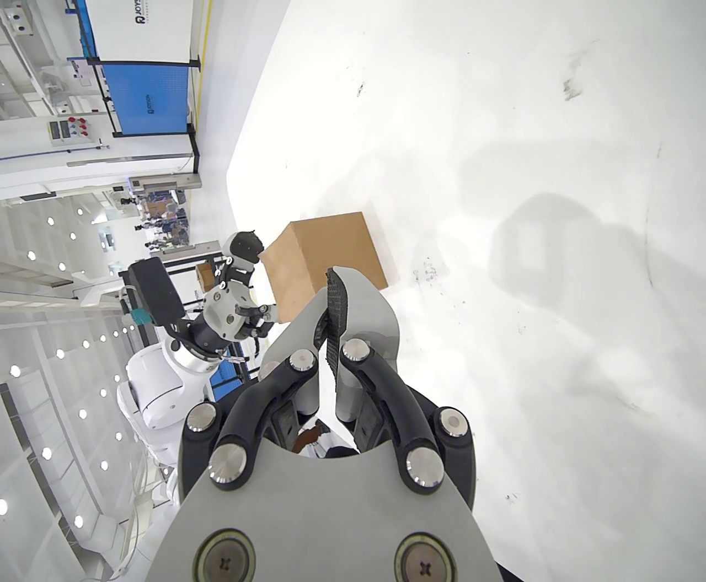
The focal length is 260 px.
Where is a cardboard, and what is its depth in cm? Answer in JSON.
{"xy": [298, 261], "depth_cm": 23.0}
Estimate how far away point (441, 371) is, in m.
0.23
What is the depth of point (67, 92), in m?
2.96
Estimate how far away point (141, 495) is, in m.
3.97
